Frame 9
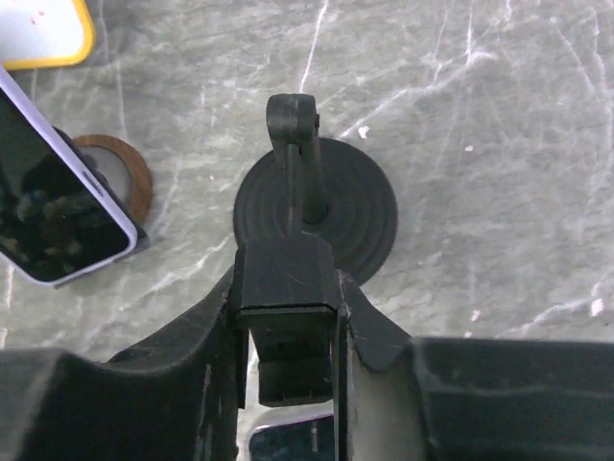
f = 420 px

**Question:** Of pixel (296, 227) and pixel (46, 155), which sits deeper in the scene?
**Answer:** pixel (46, 155)

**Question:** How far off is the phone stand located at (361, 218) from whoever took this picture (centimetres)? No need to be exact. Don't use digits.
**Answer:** twenty-seven centimetres

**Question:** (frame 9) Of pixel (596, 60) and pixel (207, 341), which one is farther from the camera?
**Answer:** pixel (596, 60)

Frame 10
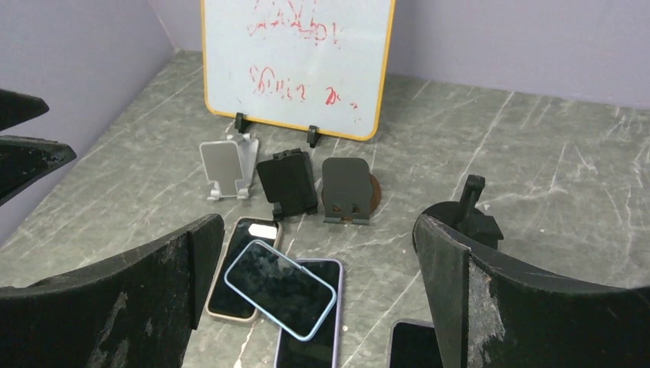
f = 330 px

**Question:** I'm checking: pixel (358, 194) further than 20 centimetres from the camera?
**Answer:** yes

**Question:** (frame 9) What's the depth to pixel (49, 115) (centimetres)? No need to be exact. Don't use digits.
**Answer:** thirty-three centimetres

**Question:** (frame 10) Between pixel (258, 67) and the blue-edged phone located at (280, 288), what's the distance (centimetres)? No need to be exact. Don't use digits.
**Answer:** thirty-eight centimetres

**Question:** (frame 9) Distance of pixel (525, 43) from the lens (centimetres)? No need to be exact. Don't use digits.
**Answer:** thirty-one centimetres

